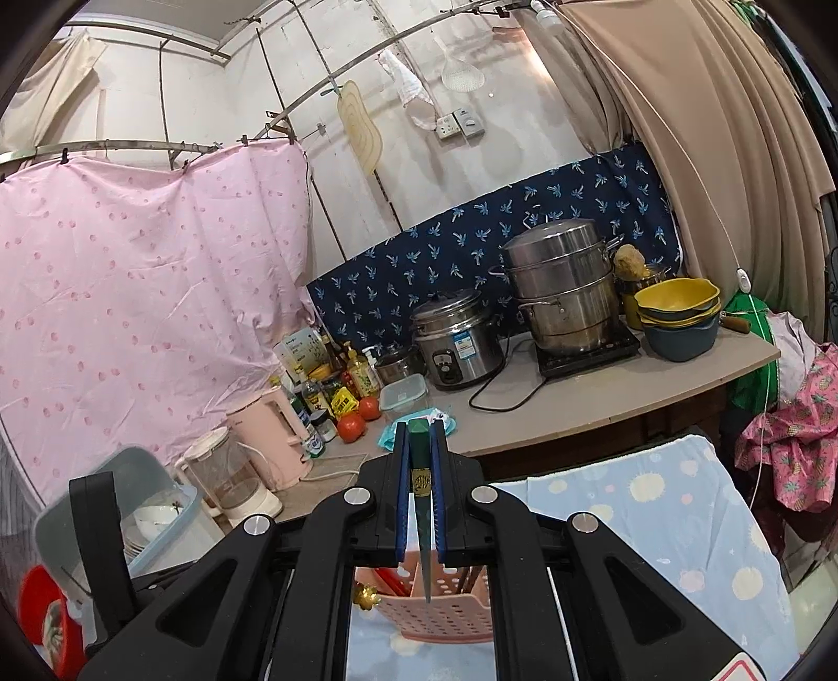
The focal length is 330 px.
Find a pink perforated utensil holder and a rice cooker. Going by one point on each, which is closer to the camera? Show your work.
Pink perforated utensil holder: at (452, 618), depth ≈ 25.8 cm
Rice cooker: at (455, 337), depth ≈ 91.3 cm
Compare the depths: 25.8 < 91.3
Answer: pink perforated utensil holder
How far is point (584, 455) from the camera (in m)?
0.68
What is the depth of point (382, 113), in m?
1.06
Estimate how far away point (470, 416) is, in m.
0.81
